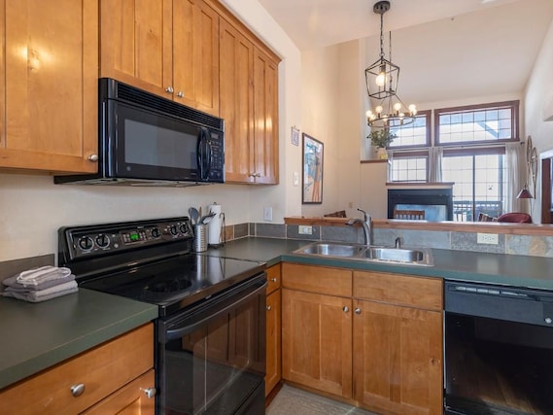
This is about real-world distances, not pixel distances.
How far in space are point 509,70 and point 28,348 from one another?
8750 mm

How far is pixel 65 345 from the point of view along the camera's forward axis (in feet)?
2.52

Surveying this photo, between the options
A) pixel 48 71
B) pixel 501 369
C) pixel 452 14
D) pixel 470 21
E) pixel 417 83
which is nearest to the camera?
pixel 48 71

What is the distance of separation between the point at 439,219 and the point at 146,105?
6256mm

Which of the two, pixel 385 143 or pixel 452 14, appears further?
pixel 385 143

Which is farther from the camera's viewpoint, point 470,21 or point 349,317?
point 470,21

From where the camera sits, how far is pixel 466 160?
7.62 m

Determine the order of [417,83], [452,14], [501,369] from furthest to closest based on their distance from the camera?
[417,83], [452,14], [501,369]

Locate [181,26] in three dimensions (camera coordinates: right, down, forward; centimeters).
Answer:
(-48, -90, 155)

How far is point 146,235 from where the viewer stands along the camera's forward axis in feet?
5.45

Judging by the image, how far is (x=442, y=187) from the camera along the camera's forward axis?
20.1ft

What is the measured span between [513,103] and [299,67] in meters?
7.01

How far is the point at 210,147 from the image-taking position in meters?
1.65

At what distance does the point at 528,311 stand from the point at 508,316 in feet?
0.25

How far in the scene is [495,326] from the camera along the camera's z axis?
1456mm

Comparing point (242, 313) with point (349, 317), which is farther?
point (349, 317)

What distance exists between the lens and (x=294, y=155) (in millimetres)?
2714

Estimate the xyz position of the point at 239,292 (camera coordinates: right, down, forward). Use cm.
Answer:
(-17, 39, 142)

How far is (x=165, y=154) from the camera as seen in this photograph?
1406 millimetres

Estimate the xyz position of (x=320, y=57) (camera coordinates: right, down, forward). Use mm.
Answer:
(679, -2336, 4874)

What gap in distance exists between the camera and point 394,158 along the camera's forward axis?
8218 millimetres

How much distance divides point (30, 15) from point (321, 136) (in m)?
4.37

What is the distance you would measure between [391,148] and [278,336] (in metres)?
7.33
